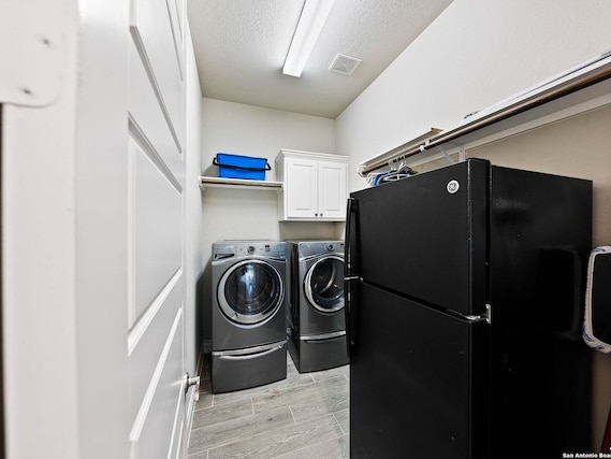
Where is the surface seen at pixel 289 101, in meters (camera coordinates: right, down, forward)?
(-0.18, -1.49, 2.91)

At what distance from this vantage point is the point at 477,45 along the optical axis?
1481 mm

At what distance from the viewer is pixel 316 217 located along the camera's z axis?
2.86 metres

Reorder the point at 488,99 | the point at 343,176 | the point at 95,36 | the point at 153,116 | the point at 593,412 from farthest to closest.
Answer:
the point at 343,176 → the point at 488,99 → the point at 593,412 → the point at 153,116 → the point at 95,36

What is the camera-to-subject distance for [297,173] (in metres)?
2.77

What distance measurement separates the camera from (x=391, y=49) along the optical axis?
2078 millimetres

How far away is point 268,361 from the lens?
2244 mm

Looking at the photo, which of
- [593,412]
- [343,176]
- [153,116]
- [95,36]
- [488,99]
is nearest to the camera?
[95,36]

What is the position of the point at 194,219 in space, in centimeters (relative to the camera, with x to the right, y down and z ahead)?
(-95, -8, 219)

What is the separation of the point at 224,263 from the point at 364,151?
1836mm

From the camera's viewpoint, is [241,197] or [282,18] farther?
[241,197]

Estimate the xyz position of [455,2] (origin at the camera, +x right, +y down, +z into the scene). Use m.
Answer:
(0.99, -1.49, 1.60)

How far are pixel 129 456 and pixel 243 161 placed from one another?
2597mm

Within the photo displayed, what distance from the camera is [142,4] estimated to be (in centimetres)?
43

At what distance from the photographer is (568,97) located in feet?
3.33

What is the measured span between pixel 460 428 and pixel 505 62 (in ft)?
5.78

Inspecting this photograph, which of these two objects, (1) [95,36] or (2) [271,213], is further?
(2) [271,213]

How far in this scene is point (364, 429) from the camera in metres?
1.28

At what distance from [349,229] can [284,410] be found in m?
1.53

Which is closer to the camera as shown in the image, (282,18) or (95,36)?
(95,36)

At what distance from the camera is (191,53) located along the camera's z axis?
1.98 metres

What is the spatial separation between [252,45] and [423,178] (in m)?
1.93

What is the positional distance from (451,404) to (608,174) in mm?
1122
